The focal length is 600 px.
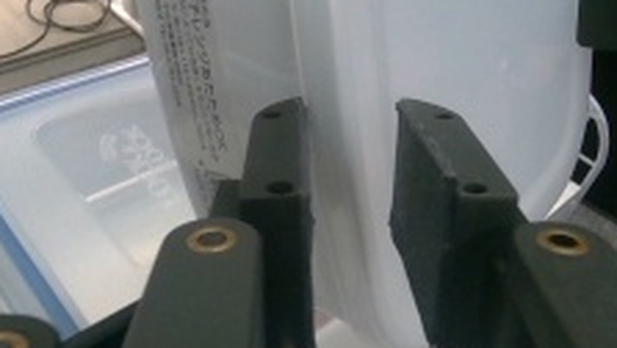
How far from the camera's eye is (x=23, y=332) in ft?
0.206

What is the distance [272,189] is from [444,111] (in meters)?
0.040

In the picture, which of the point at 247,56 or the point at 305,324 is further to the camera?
the point at 247,56

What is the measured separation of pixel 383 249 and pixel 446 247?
0.186 ft

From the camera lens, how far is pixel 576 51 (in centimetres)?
19.8

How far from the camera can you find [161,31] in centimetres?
16.9

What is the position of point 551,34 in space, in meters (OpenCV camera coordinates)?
(0.077, -0.044, 0.188)

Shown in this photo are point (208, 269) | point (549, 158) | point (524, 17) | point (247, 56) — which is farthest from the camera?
point (549, 158)

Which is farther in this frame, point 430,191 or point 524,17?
point 524,17

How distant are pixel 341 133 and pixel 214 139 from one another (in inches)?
2.21

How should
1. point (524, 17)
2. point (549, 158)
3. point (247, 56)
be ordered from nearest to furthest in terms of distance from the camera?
point (247, 56)
point (524, 17)
point (549, 158)

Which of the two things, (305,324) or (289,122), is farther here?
(289,122)

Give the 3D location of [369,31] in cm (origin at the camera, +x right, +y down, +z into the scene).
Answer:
(1.2, -2.9, 12.2)

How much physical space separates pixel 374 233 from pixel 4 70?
1.794 m

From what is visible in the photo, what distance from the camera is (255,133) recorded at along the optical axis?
0.103 m

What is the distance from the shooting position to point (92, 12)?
1981 millimetres

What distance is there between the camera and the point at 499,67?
181 mm

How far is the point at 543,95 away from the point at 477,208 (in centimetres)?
13.3

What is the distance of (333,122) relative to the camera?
0.411 feet

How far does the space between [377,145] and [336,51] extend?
24mm

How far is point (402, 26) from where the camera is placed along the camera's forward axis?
14.5 cm

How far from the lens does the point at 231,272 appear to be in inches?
2.74

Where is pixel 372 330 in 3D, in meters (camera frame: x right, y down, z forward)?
(0.016, 0.039, 0.151)
